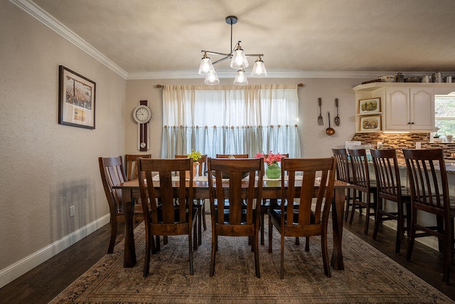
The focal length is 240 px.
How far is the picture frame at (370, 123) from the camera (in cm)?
414.8
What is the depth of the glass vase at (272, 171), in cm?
249.6
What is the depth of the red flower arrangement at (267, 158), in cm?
242.6
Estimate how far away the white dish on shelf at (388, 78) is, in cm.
400.8
